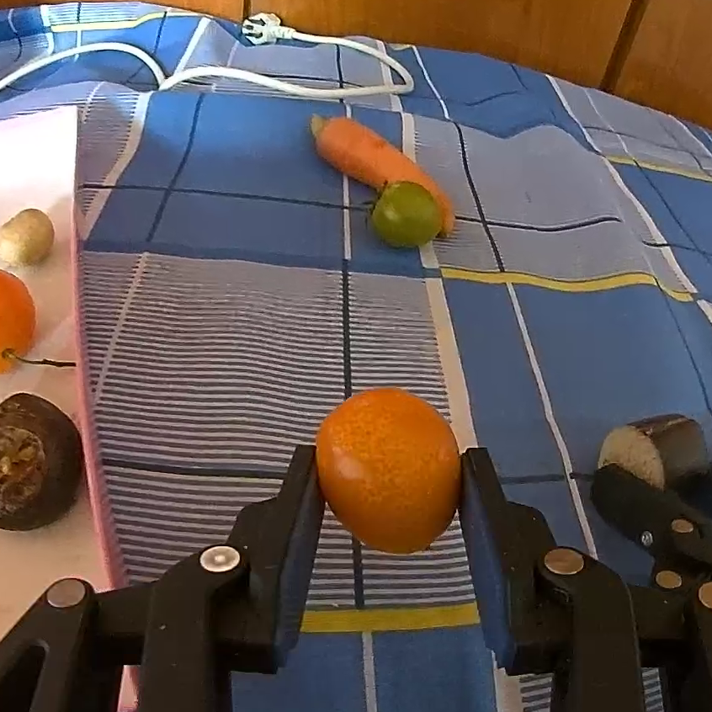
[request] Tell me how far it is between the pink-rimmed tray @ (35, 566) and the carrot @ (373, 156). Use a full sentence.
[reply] The pink-rimmed tray @ (35, 566) and the carrot @ (373, 156) sit about 24.7 cm from each other.
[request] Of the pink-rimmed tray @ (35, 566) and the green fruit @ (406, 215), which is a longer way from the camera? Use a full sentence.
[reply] Comparing the pink-rimmed tray @ (35, 566) with the green fruit @ (406, 215), the object at greater depth is the green fruit.
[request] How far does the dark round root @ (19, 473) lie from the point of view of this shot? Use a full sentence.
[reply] The dark round root @ (19, 473) sits 11.6 cm from the camera.
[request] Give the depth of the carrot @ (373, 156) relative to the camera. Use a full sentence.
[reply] The carrot @ (373, 156) sits 27.2 cm from the camera.
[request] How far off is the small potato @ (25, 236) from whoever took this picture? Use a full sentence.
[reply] The small potato @ (25, 236) is at a depth of 18.3 cm.
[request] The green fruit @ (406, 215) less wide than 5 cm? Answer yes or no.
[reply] Yes.
